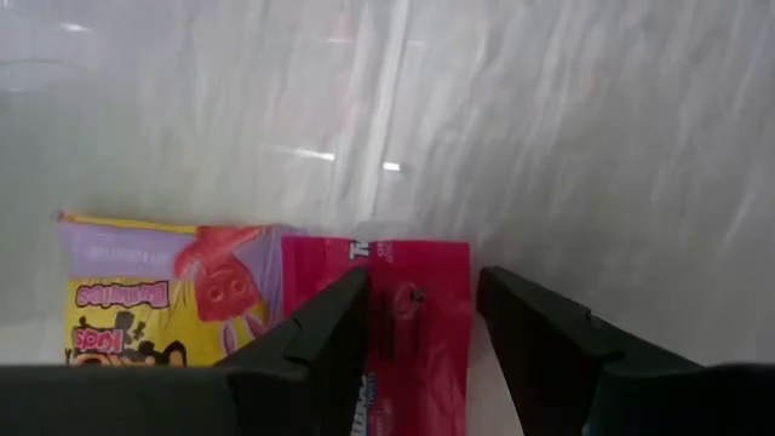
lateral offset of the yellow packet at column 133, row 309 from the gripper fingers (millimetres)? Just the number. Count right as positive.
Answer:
-72
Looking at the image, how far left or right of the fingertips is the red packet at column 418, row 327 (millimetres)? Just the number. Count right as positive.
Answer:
-3
